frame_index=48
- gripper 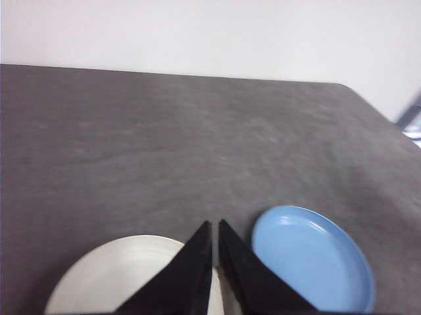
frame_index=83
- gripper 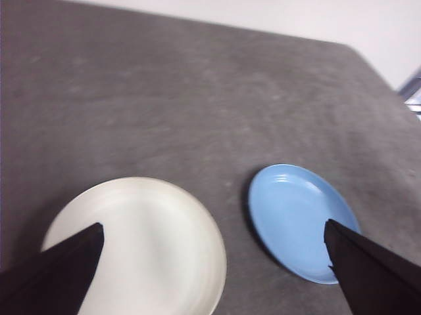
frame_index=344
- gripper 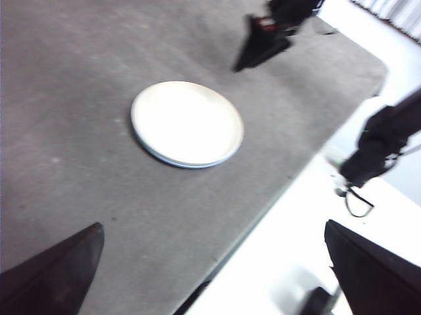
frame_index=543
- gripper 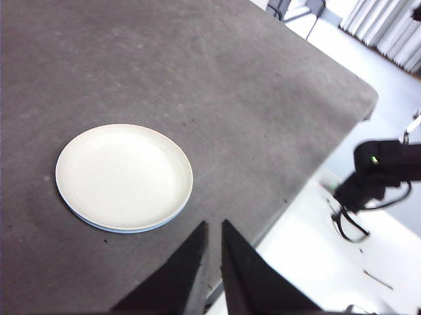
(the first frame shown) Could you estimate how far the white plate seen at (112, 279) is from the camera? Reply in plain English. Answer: It's 14.6 inches away.
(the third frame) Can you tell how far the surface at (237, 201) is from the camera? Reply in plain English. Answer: The camera is 20.1 inches from the surface at (237, 201).
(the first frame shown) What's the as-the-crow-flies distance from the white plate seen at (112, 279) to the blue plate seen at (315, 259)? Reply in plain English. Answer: I'd say 12.3 inches.
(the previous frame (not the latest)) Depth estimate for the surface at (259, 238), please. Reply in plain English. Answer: Its depth is about 19.0 inches.
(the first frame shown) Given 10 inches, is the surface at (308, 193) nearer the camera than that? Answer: No
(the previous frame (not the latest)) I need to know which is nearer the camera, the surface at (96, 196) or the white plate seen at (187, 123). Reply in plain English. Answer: The surface at (96, 196), by the look of it.
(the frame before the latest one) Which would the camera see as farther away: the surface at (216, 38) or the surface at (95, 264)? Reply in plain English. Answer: I'd go with the surface at (216, 38).
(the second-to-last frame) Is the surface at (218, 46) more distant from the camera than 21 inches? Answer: Yes
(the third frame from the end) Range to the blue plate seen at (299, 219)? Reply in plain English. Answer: It's about 19.1 inches away.
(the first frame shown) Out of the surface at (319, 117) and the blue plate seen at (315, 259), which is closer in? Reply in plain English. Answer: The blue plate seen at (315, 259) is closer.
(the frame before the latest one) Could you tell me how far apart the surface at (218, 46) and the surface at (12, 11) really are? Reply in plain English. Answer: Looks like 18.2 inches.
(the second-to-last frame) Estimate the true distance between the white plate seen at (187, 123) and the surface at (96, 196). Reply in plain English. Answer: About 8.4 inches apart.
